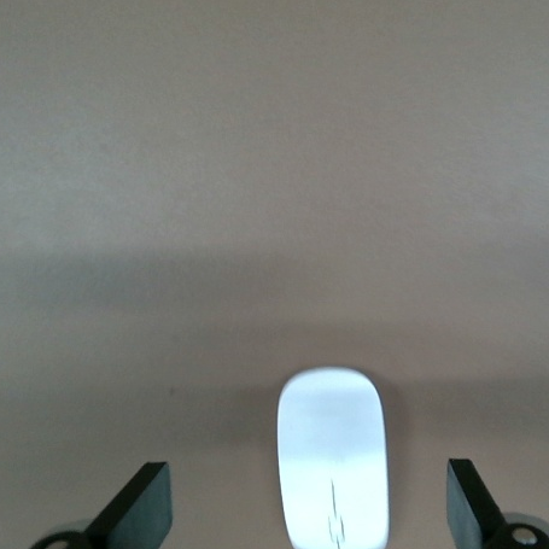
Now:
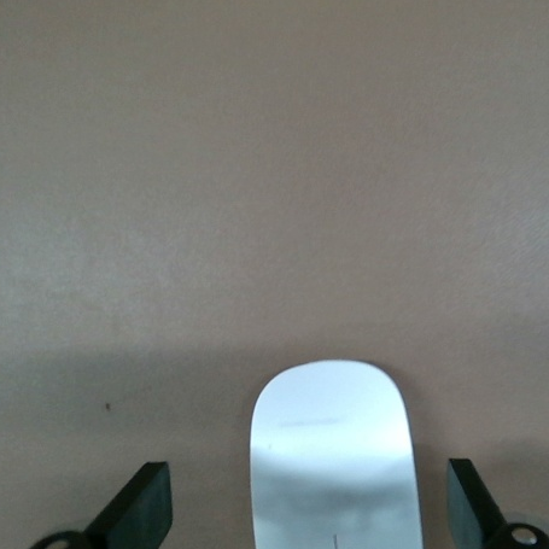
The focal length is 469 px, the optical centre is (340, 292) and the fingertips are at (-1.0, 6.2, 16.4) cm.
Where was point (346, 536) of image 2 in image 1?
[340, 481]
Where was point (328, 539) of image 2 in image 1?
[328, 485]
